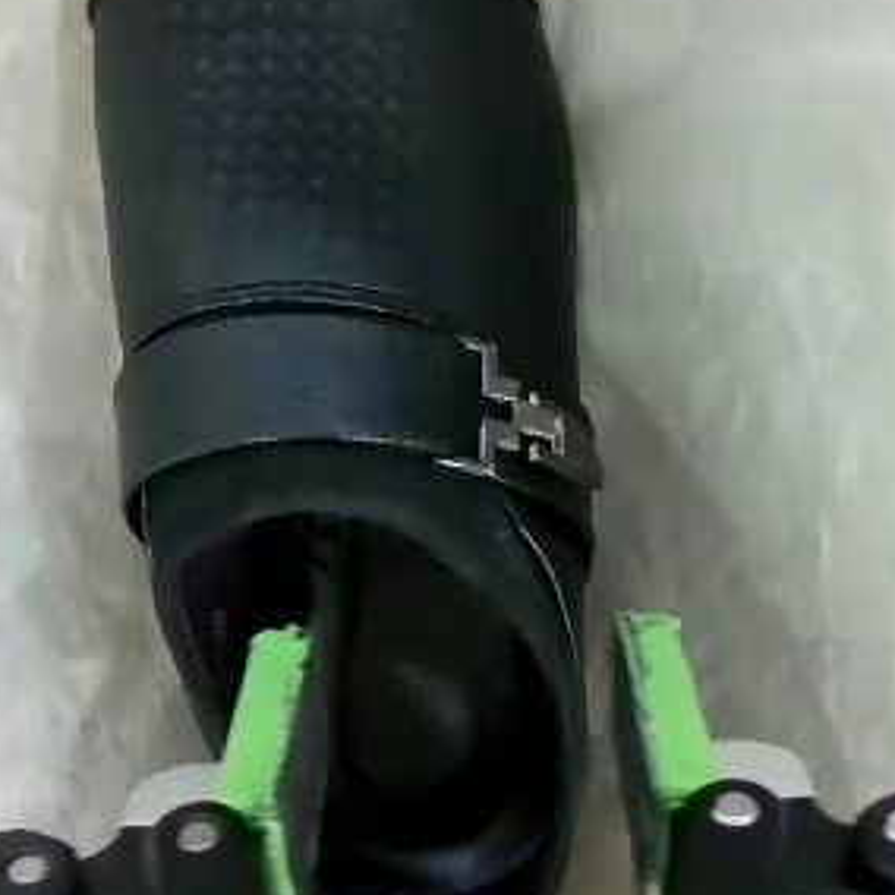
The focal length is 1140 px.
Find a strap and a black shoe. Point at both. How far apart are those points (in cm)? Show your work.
Strap: pixel (319, 376), depth ≈ 16.5 cm
Black shoe: pixel (332, 118), depth ≈ 18.8 cm
Offset in the image plane ≈ 4.2 cm
Depth offset = 18.8 - 16.5 = 2.3 cm
Total distance = sqrt(offset in the image plane^2 + depth offset^2) = sqrt(4.2^2 + 2.3^2) = 4.8 cm
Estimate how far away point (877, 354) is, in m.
0.160
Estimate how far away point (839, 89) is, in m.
0.151
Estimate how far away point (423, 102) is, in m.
0.193
